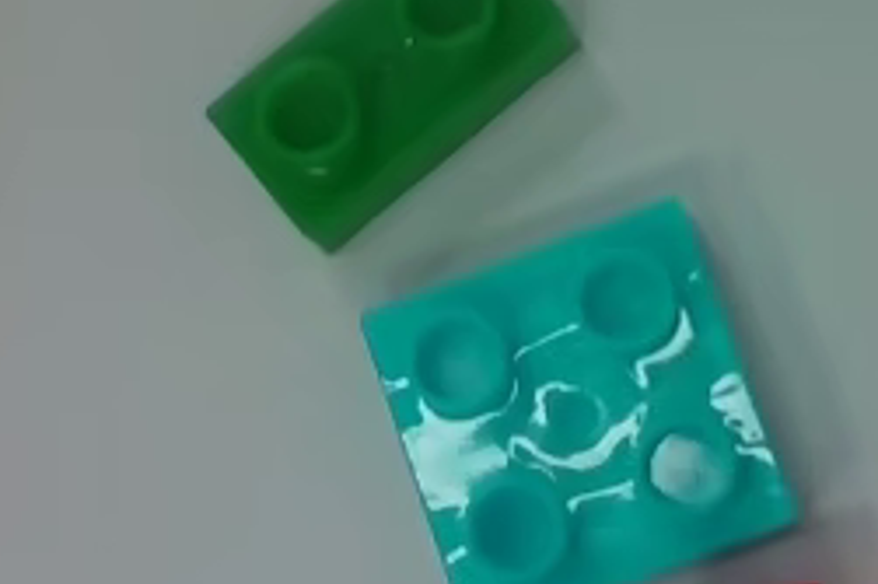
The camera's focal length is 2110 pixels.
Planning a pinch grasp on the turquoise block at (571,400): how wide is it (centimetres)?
3 cm.
